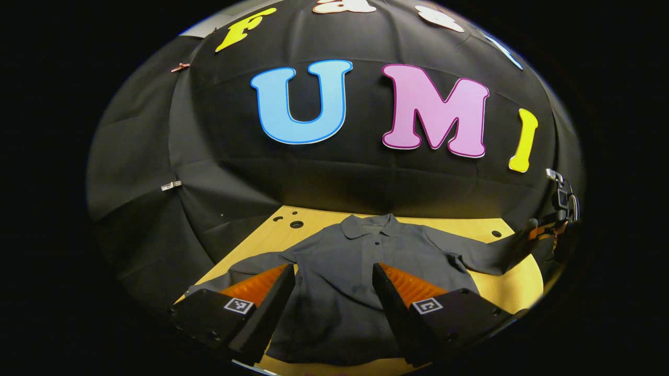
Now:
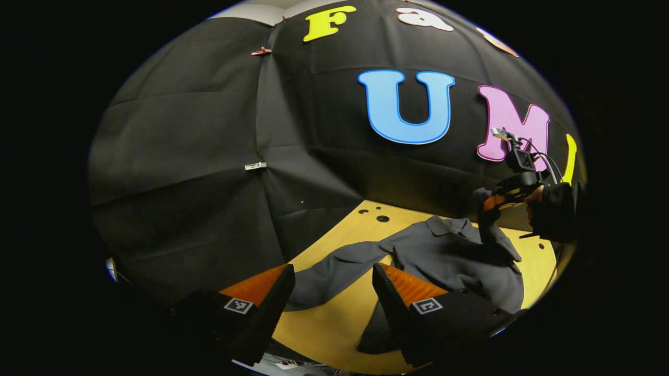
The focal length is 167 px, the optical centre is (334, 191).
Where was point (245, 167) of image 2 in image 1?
[162, 188]
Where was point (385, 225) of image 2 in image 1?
[297, 232]
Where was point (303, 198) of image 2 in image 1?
[222, 211]
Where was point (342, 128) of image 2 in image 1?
[241, 136]
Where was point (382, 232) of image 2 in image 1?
[292, 239]
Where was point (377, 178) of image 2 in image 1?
[283, 183]
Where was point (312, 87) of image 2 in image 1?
[215, 98]
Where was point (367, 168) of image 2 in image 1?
[271, 174]
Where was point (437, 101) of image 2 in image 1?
[329, 92]
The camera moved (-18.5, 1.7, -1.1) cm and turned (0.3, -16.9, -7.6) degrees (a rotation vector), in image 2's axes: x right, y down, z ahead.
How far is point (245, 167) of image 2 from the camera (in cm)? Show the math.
Match in image 1: (162, 188)
Lens distortion: too large to triangulate
Estimated depth ≈ 63.0 cm
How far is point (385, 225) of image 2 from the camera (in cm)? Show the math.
Match in image 1: (297, 232)
Lens distortion: too large to triangulate
Estimated depth ≈ 59.8 cm
